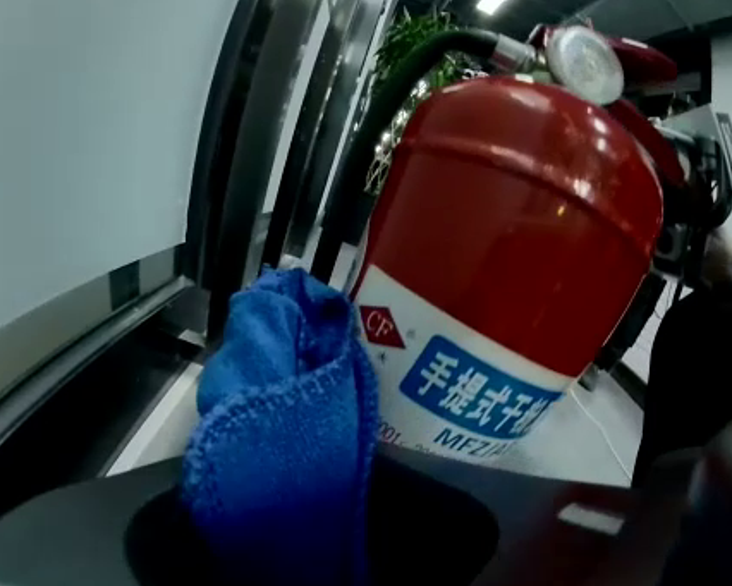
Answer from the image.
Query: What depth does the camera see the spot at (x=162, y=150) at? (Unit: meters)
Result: about 0.183 meters
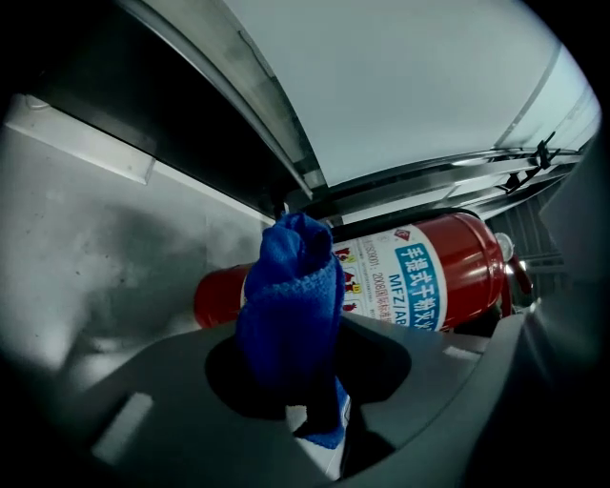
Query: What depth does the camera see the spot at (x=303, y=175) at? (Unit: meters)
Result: about 0.333 meters
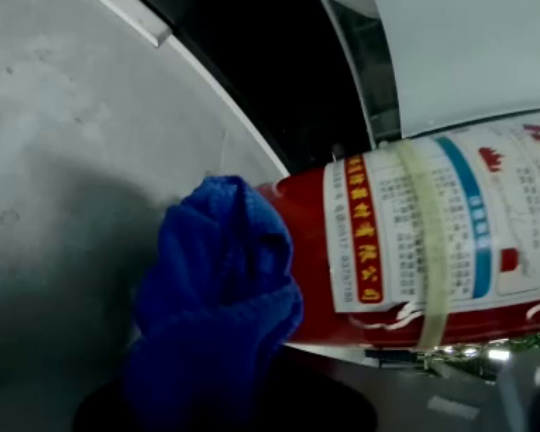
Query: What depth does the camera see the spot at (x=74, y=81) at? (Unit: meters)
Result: about 0.094 meters
